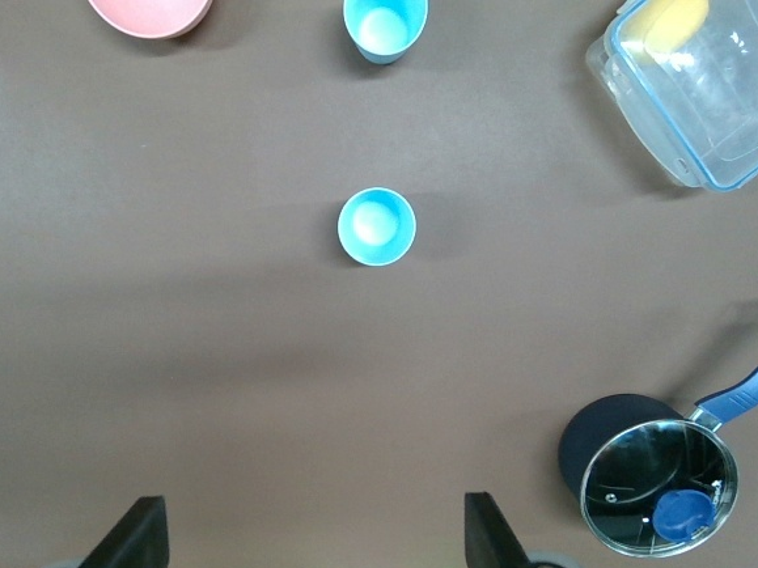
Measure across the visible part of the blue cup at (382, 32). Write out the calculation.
Actual size ≈ 7.2 cm
Opposite edges: (348, 32), (420, 32)
Apparent size = 420 - 348 = 72 px
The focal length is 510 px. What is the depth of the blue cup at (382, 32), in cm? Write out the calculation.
Distance from the camera = focal length × actual size / apparent size = 510 × 7.2 / 72 = 51.0 cm
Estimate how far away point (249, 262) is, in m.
0.59
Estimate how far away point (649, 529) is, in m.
0.57
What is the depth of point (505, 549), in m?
0.12
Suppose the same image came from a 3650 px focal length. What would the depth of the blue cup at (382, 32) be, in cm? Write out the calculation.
Distance from the camera = focal length × actual size / apparent size = 3650 × 7.2 / 72 = 365.0 cm
